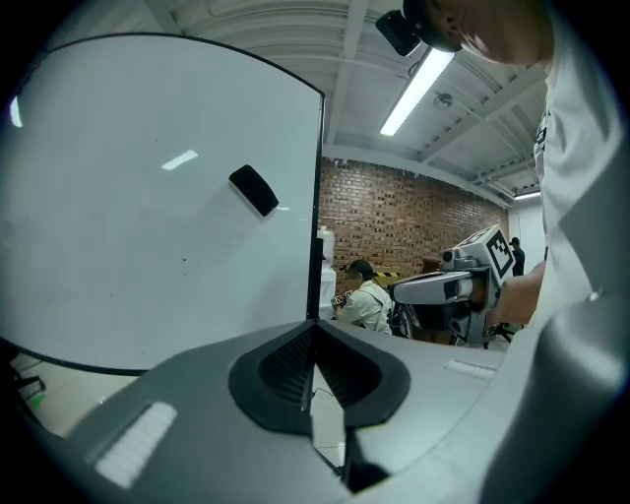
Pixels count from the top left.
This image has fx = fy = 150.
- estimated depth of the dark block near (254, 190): 28.9 centimeters.
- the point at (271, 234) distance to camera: 35.9 centimeters.
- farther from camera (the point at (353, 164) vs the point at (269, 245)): The point at (353, 164).
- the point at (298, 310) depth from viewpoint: 42.3 centimeters.
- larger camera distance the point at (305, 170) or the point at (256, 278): The point at (305, 170).
